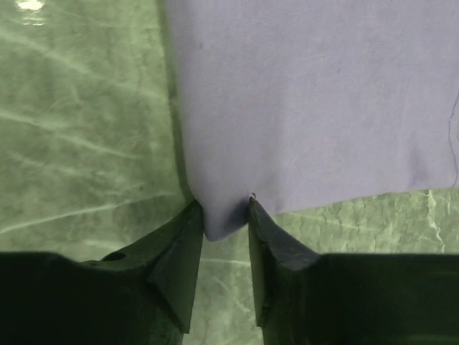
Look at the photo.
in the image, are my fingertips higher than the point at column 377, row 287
yes
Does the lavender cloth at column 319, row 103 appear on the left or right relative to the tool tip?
right
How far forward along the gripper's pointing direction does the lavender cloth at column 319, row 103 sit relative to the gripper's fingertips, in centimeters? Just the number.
3.6
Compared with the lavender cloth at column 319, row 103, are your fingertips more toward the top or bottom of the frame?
bottom
